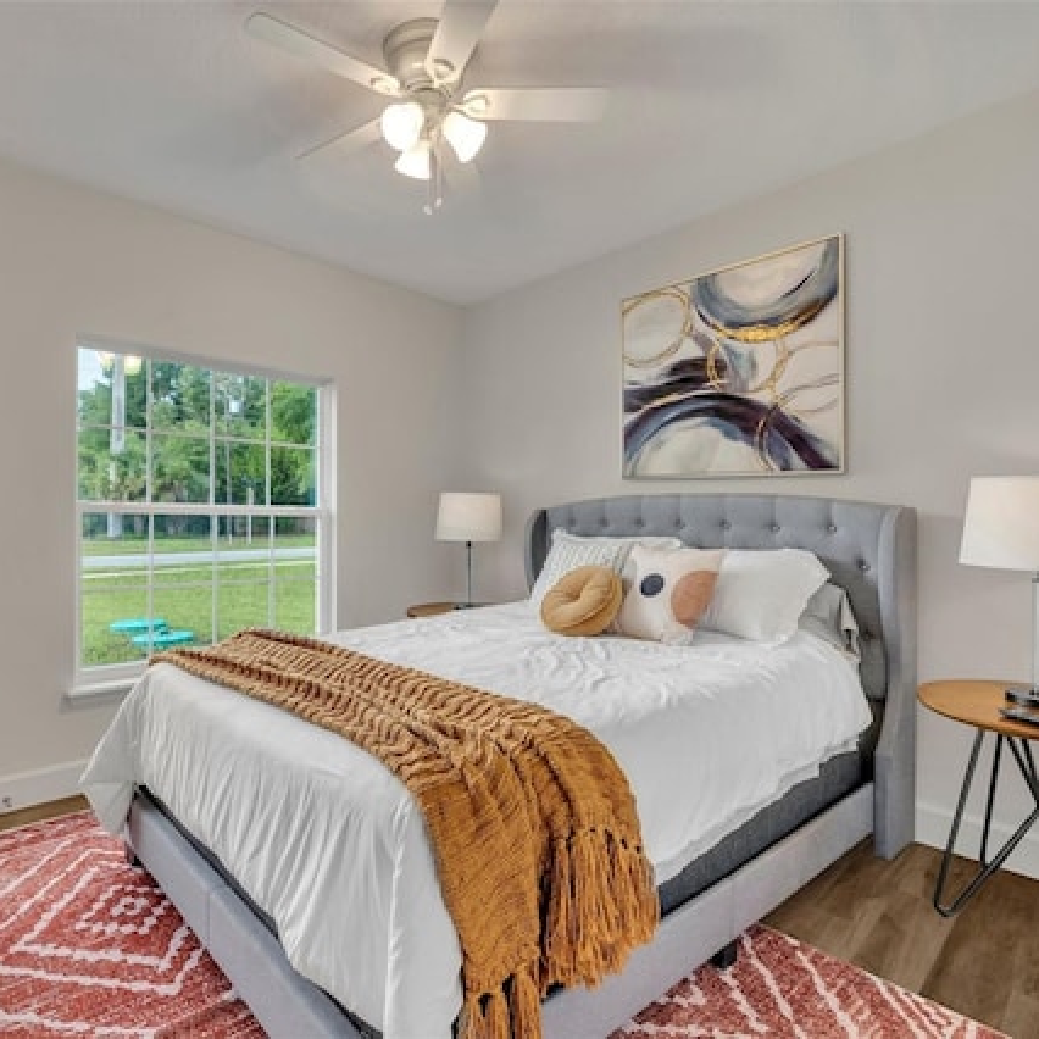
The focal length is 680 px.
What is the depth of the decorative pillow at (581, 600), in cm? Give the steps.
Edges: (541, 600), (623, 600)
True span ~ 30.6 cm
Span in the image = 623 - 541 = 82 px
Depth = focal length * true span / span in the image = 680 * 30.6 / 82 = 253.8 cm
